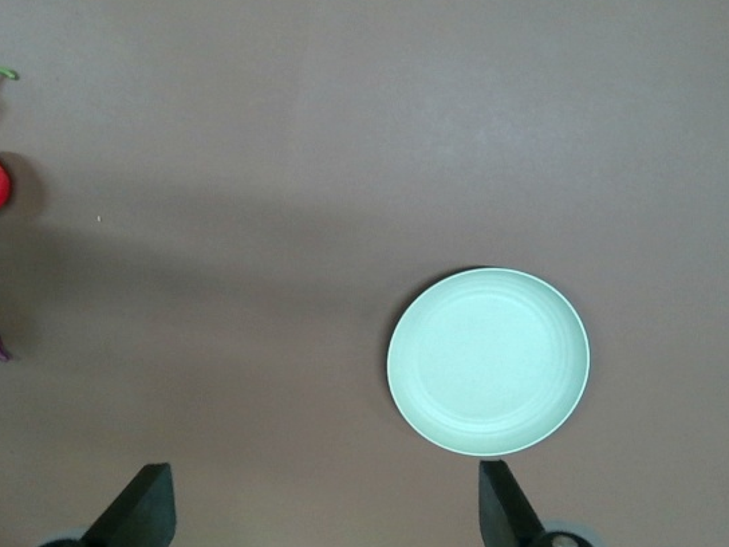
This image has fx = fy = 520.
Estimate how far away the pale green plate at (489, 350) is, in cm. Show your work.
True size ≈ 22.5 cm
Edges: (387, 362), (588, 362)
Size in pixels = 588 - 387 = 201 px
Depth = focal length × true size / size in pixels = 520 × 22.5 / 201 = 58.2 cm
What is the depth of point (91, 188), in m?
0.582
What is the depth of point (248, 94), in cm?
55.1
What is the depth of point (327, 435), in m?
0.637
